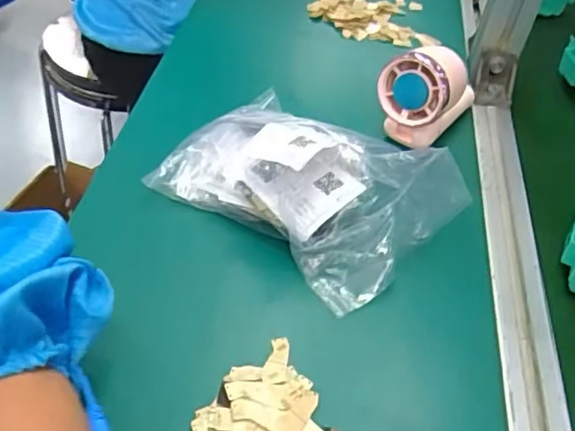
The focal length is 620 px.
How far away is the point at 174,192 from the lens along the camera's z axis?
451 mm

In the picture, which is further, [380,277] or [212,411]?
[380,277]

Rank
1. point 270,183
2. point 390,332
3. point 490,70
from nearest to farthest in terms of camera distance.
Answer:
1. point 390,332
2. point 270,183
3. point 490,70

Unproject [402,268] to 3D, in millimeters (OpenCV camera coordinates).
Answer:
(78, 36, 418)

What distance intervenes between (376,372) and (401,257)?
0.274 feet

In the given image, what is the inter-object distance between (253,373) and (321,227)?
0.107 metres

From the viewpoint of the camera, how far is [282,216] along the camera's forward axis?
42.3 cm

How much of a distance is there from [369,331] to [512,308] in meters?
0.105

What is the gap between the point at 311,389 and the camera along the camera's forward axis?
36.3 cm

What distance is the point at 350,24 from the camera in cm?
65.9

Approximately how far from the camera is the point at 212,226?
454mm

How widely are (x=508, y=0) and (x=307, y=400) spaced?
1.401 ft

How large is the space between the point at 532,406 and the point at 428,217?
0.139 m

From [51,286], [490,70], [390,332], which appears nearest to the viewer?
[51,286]

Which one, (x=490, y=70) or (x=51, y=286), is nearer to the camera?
(x=51, y=286)

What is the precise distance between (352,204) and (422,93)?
0.129m

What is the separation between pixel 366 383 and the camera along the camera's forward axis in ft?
1.203

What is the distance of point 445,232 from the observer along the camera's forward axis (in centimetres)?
43.8

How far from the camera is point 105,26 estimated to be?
2.814ft

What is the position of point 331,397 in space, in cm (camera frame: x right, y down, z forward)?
(2.5, 10.5, 35.9)

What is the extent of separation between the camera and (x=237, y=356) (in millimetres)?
375

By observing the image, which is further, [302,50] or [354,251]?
[302,50]

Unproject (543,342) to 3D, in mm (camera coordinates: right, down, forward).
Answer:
(170, 84, 405)
